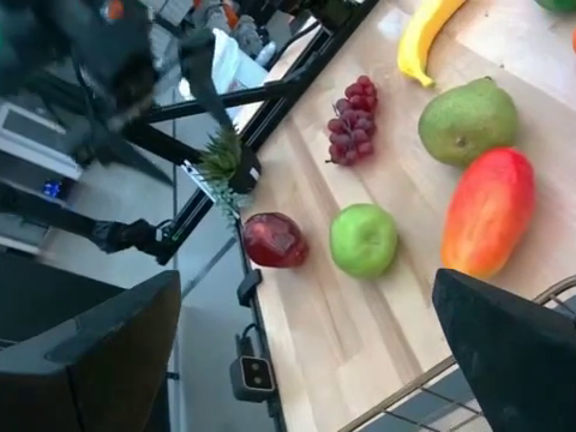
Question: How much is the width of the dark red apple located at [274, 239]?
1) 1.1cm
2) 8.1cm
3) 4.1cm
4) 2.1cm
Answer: 2) 8.1cm

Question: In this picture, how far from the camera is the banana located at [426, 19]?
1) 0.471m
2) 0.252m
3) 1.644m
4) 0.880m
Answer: 1) 0.471m

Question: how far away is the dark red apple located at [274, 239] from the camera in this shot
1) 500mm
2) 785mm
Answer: 1) 500mm

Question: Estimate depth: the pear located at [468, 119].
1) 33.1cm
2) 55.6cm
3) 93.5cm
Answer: 1) 33.1cm

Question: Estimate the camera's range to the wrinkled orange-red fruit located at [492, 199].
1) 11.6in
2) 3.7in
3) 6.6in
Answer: 1) 11.6in

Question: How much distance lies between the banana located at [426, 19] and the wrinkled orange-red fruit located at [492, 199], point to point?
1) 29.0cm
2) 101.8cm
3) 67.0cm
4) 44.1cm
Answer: 1) 29.0cm

